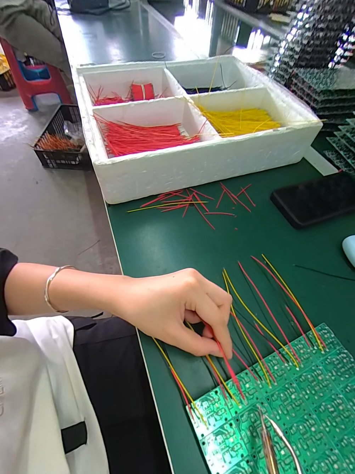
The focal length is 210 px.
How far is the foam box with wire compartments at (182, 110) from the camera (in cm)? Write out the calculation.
Endpoints: (93, 169), (318, 118)
Real span ~ 45.4 cm
Span in pixels = sqrt((318 - 93)**2 + (169 - 118)**2) = 231 px
Depth = focal length * real span / span in pixels = 210 * 45.4 / 231 = 41.3 cm
